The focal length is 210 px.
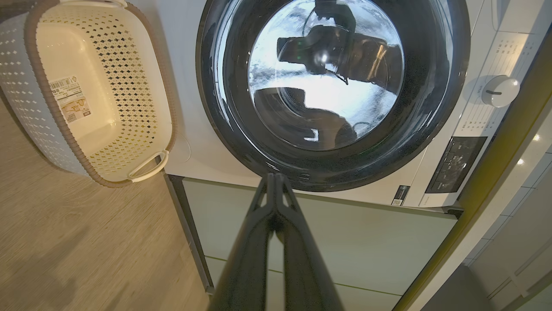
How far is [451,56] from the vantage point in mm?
331

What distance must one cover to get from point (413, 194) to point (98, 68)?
755mm

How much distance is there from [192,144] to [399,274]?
71.6 cm

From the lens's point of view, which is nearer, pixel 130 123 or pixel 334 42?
pixel 334 42

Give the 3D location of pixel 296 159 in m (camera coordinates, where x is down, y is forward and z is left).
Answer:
(0.021, 0.481, -0.045)

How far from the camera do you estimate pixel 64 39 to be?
37.0 centimetres

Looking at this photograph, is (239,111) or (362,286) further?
(362,286)

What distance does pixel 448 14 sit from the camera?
31.0 cm

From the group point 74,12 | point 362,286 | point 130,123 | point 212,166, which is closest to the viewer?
point 74,12

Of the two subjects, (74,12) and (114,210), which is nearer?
(74,12)

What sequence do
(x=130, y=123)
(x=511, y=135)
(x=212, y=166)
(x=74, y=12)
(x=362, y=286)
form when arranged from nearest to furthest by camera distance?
(x=74, y=12) → (x=511, y=135) → (x=130, y=123) → (x=212, y=166) → (x=362, y=286)

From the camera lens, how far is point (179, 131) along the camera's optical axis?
0.55 meters

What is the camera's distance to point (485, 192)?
0.43m

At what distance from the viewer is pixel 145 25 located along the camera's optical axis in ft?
1.27

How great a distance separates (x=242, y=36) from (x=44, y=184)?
0.45m

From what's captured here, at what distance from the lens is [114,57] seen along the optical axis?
1.429 ft

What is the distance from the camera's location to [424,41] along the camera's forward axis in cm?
33.9

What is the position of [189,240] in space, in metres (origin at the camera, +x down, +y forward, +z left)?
(0.376, 0.871, 0.357)

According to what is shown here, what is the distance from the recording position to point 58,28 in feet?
1.15

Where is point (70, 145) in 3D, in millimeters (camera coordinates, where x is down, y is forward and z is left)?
(-6, 291, 292)

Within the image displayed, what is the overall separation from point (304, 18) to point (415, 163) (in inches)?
14.54

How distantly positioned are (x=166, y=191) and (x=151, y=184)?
0.265 ft

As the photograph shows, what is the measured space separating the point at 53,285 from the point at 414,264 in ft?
2.81
